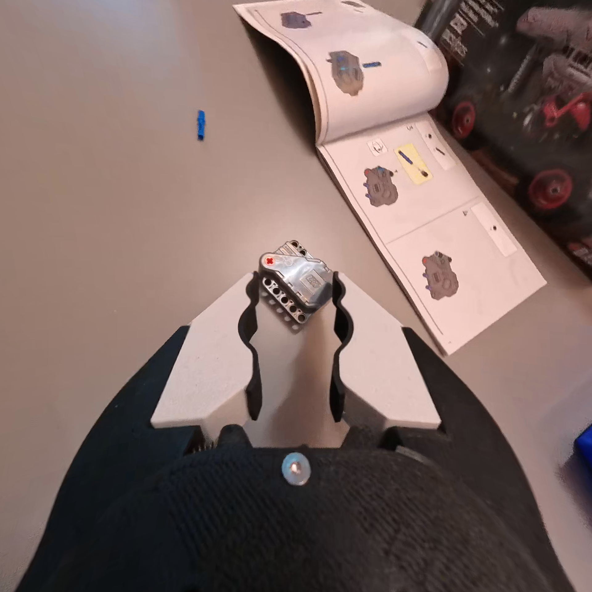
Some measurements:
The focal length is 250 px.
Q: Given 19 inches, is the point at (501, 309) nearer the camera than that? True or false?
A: true
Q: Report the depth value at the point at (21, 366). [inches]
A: 5.6 inches
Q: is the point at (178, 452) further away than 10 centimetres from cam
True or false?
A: false
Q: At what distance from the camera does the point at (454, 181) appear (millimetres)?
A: 230 millimetres
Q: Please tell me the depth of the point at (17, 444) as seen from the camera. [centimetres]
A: 13.3 centimetres
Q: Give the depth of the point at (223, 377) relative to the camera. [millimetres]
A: 73 millimetres
